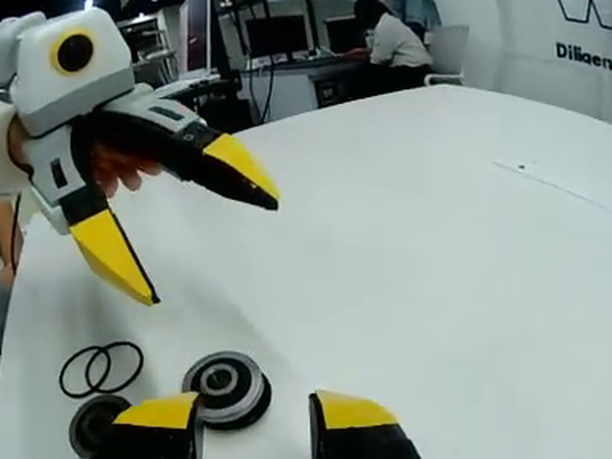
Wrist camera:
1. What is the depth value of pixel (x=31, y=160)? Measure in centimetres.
13.8 centimetres
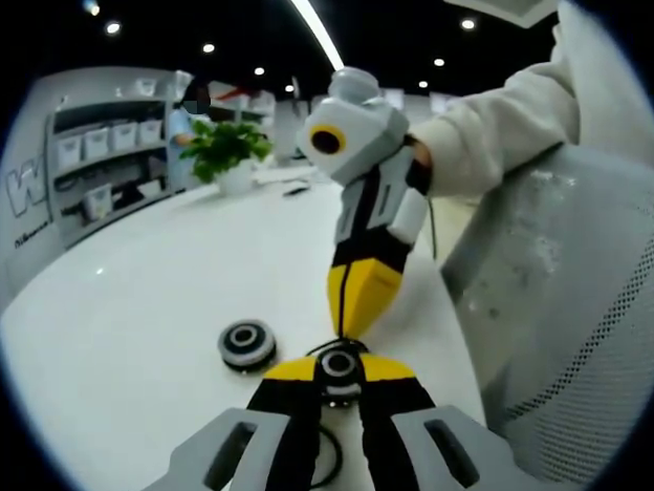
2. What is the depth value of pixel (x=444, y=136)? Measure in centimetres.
17.7 centimetres
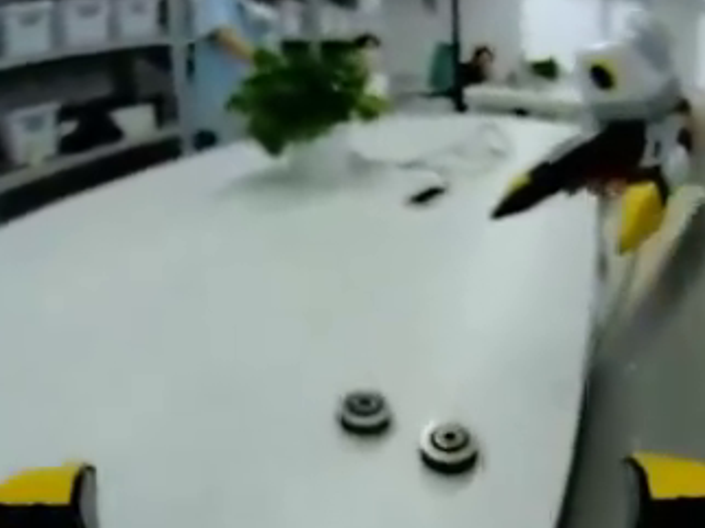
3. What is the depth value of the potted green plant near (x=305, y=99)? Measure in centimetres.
91.4 centimetres
